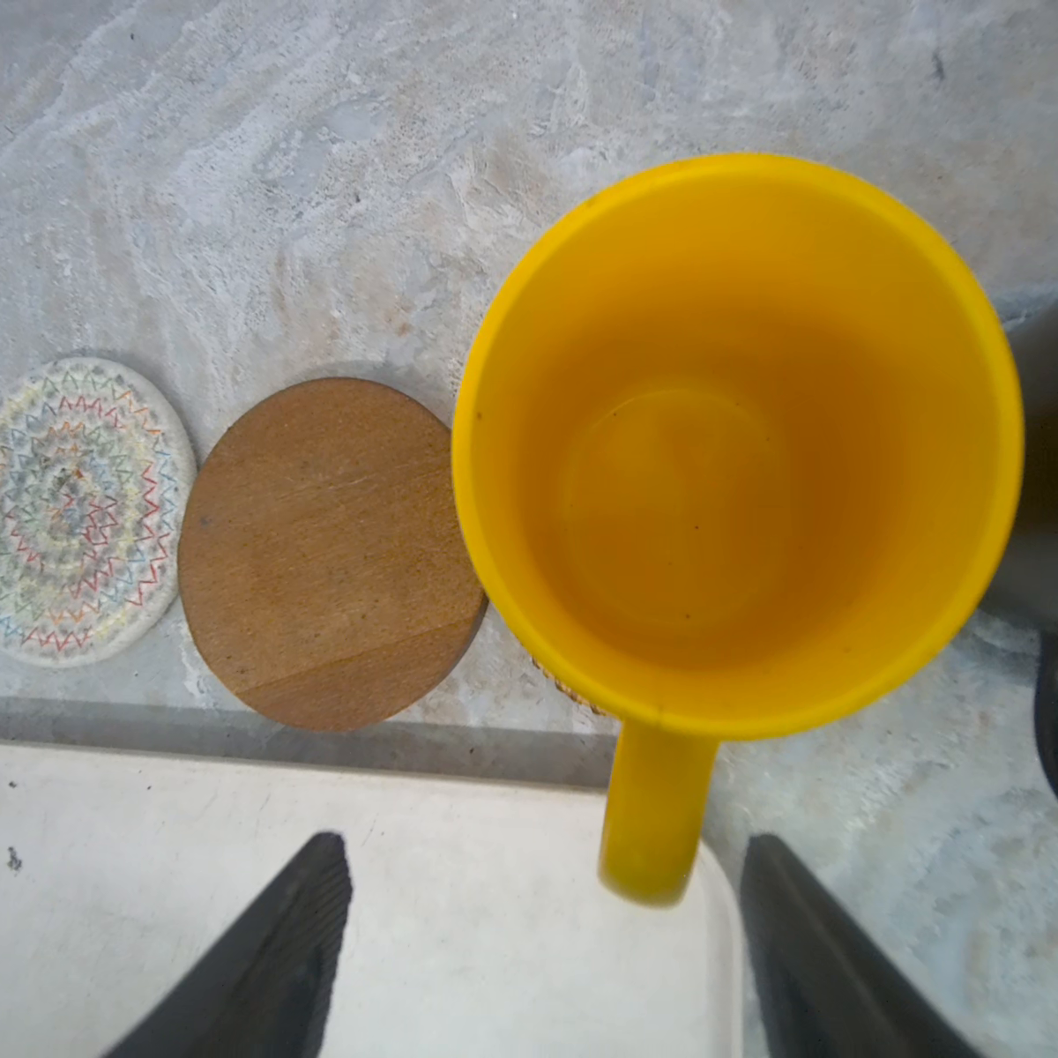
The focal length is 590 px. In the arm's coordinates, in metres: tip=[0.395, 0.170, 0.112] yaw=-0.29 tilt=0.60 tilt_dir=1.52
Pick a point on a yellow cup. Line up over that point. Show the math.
Yellow cup: at (739, 416)
Spot straight below the gripper: (586, 734)
Offset right in the image ≈ 0.047 m
Offset up in the image ≈ 0.088 m
Image right, in the arm's axes = (cos(yaw), sin(yaw)) = (cos(-0.29), sin(-0.29)) = (0.958, -0.286)
Image up, in the arm's axes = (-sin(yaw), cos(yaw)) = (0.286, 0.958)
Move = offset right × image right + offset up × image up = 0.047 × (0.958, -0.286) + 0.088 × (0.286, 0.958) = (0.070, 0.071) m
Target = tip + move = (0.395, 0.170) + (0.070, 0.071) = (0.465, 0.241) m
Distance to move = √(0.070² + 0.071²) = 0.100 m
Lined up before the move (within 0.02 m)? 0.100 ≥ 0.02, so no
